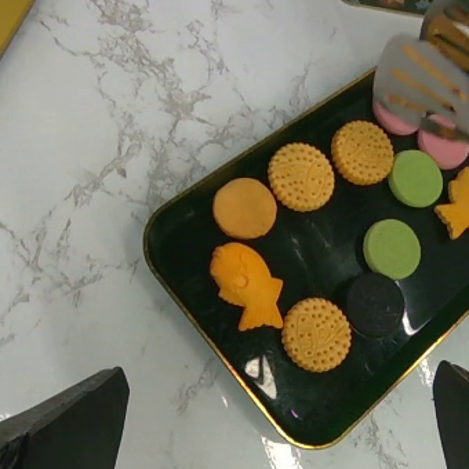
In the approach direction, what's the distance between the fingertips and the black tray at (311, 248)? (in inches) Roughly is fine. 8in
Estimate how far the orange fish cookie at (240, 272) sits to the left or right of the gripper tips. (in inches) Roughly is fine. 1in left
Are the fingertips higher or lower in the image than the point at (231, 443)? Higher
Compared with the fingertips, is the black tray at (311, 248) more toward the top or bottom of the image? Top
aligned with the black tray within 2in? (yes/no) No
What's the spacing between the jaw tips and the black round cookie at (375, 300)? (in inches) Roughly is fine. 9in
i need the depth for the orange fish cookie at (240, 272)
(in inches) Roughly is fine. 13in
